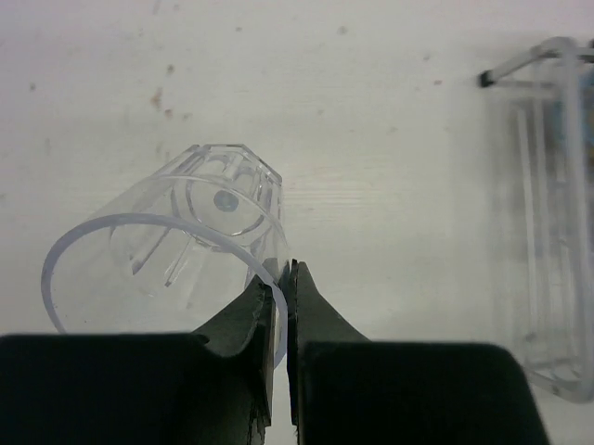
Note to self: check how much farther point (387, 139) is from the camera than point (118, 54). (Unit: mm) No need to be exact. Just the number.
50
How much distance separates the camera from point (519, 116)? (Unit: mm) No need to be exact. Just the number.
381
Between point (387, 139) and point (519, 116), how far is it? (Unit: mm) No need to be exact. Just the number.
155
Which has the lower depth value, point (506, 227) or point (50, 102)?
point (50, 102)
